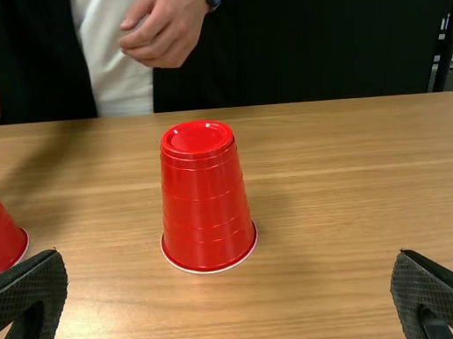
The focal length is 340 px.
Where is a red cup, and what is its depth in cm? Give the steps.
Position in the image: (210, 235)
Edges: (208, 121), (209, 272)
Size in the image = √((209 − 208)² + (272 − 121)²) = 151 px
Actual size ≈ 13.6 cm
Depth = focal length × actual size / size in the image = 340 × 13.6 / 151 = 30.6 cm
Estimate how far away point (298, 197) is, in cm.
39.2
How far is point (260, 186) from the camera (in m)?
0.416
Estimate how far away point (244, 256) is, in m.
0.317
